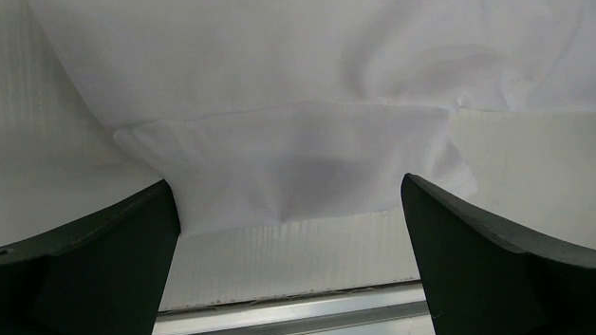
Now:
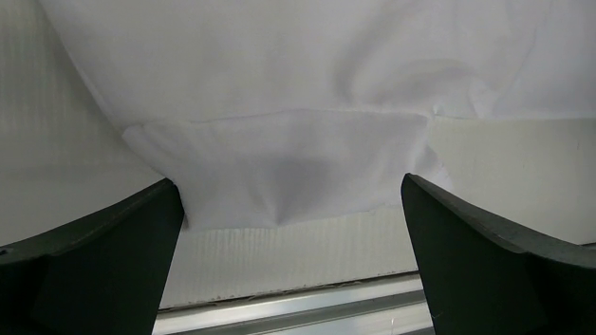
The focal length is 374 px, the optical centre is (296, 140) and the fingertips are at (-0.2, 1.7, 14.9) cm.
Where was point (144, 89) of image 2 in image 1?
[135, 87]
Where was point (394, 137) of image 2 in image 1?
[411, 132]
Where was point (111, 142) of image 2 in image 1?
[105, 141]
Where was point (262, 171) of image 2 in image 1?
[263, 169]
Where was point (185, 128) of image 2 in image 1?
[178, 127]
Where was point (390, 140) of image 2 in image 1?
[406, 136]
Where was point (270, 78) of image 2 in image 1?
[273, 70]
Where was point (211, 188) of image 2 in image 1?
[207, 188]
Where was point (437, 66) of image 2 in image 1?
[462, 53]
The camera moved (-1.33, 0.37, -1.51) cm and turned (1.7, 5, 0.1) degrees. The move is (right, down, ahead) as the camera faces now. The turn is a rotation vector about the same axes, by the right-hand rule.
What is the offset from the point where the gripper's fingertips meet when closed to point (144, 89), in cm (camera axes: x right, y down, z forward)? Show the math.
Match in image 1: (135, 87)
Lens distortion: small
Corrected for the turn = (135, 87) rotated by (-1.7, -5, -0.1) degrees = (95, 97)
Parallax in x = 95 − 144 = -49 px
Pixels from centre = 95 − 296 = -201 px
Depth = (focal length × move right − pixels from centre × move ahead) ÷ parallax = (374 × (-1.33) − (-201) × (-1.51)) ÷ (-49) = (-497.42 − 303.51) ÷ (-49) = -800.93 ÷ (-49) = 16.3 cm
Right of the camera = (x − centre x) × depth ÷ focal length = (144 − 296) × 16.3 ÷ 374 = -6.6 cm
Down from the camera = (y − centre y) × depth ÷ focal length = (89 − 140) × 16.3 ÷ 374 = -2.2 cm
Offset = (right, down, depth) − fingertips = (-6.6, -2.2, 16.3) − (-0.2, 1.7, 14.9) = (-6.4, -3.9, 1.4) cm
Between the fingers? no
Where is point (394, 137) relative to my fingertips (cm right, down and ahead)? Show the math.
Match in image 1: (411, 132)
Lens distortion: small
Corrected for the turn = (411, 132) rotated by (-1.7, -5, -0.1) degrees = (376, 143)
Parallax in x = 376 − 394 = -18 px
Pixels from centre = 376 − 296 = 80 px
Depth = (focal length × move right − pixels from centre × move ahead) ÷ parallax = (374 × (-1.33) − 80 × (-1.51)) ÷ (-18) = (-497.42 − (-120.8)) ÷ (-18) = -376.62 ÷ (-18) = 20.9 cm
Right of the camera = (x − centre x) × depth ÷ focal length = (394 − 296) × 20.9 ÷ 374 = 5.5 cm
Down from the camera = (y − centre y) × depth ÷ focal length = (137 − 140) × 20.9 ÷ 374 = -0.2 cm
Offset = (right, down, depth) − fingertips = (5.5, -0.2, 20.9) − (-0.2, 1.7, 14.9) = (5.7, -1.9, 6.0) cm
Between the fingers? no
